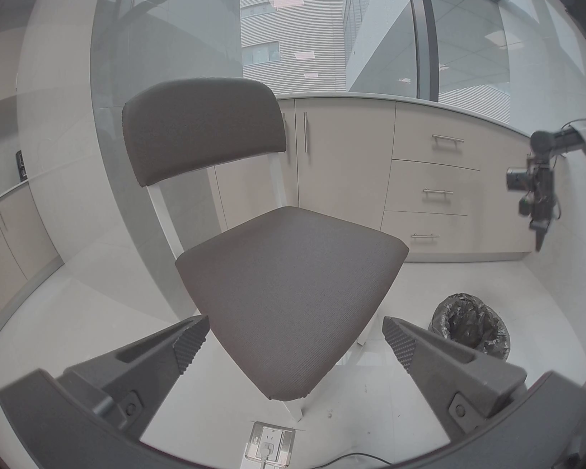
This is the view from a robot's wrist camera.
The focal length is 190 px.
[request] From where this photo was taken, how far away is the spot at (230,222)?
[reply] 91 cm from the camera.
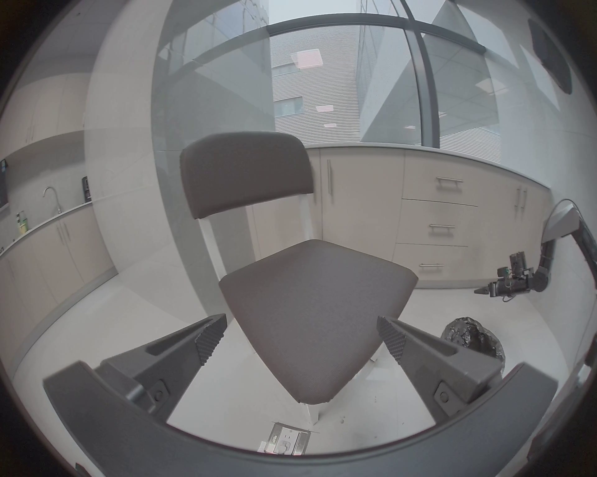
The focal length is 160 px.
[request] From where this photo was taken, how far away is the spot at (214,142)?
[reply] 32 cm from the camera.
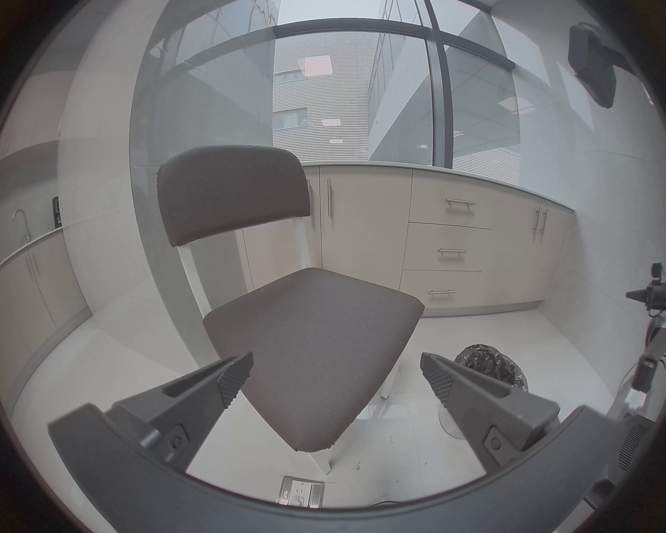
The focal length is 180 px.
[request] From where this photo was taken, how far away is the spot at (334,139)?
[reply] 110 cm from the camera.
